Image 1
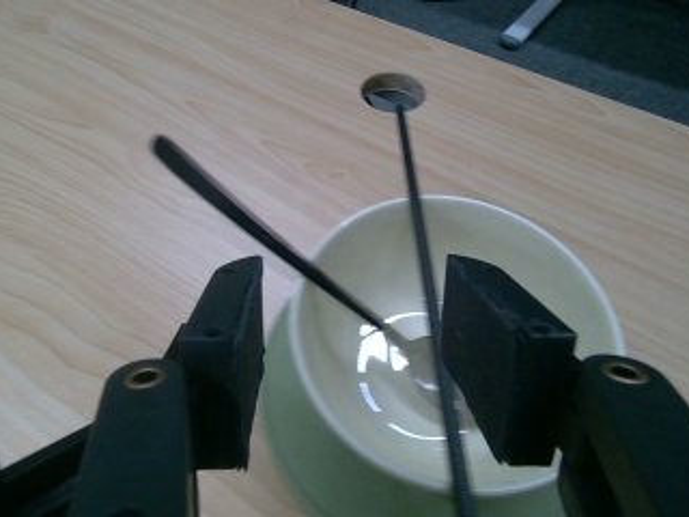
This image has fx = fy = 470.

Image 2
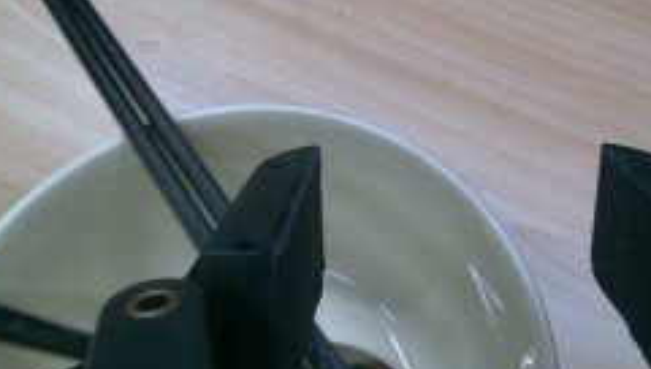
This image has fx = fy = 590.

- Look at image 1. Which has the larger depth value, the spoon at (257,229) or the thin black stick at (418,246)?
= thin black stick
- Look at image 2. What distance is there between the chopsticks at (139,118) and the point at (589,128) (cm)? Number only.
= 16.7
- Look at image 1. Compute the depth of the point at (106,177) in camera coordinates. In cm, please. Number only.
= 30.3
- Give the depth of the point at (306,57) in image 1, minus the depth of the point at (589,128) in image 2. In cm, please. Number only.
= 16.5
